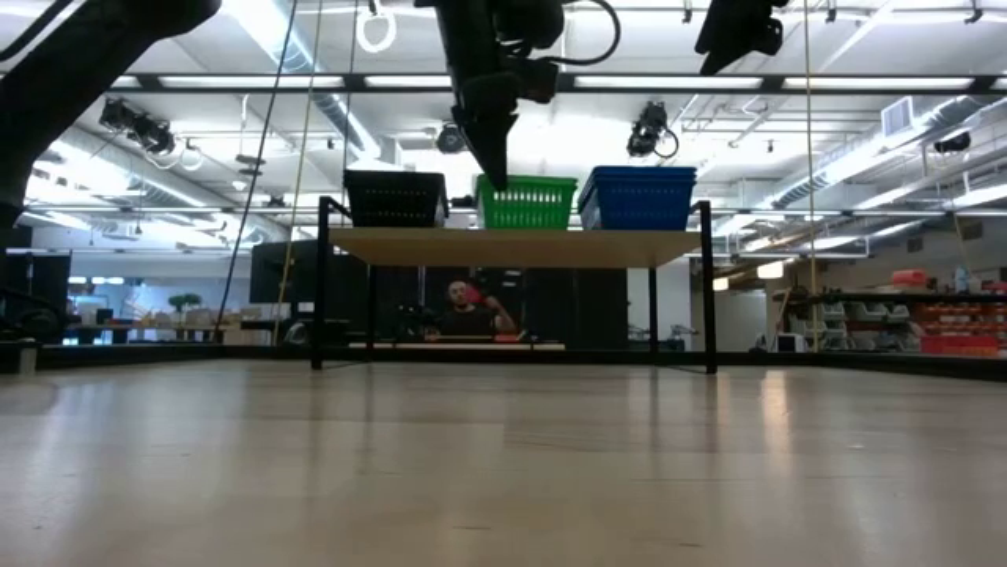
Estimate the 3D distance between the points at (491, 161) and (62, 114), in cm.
36.9
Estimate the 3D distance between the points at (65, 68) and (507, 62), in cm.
37.2
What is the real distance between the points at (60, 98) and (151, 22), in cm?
9.6
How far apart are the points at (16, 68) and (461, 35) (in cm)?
36.3
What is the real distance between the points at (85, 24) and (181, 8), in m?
0.07
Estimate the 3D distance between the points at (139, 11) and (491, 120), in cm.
30.9
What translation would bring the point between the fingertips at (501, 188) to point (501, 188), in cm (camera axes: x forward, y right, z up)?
-0.6, 0.0, -0.1
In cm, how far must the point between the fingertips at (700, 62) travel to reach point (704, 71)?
1.9
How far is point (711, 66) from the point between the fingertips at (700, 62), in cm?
2.1
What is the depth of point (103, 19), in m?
0.41
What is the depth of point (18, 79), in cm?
39.1
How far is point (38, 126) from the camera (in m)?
0.40
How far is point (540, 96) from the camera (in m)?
0.56
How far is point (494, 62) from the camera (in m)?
0.53
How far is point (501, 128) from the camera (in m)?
0.53
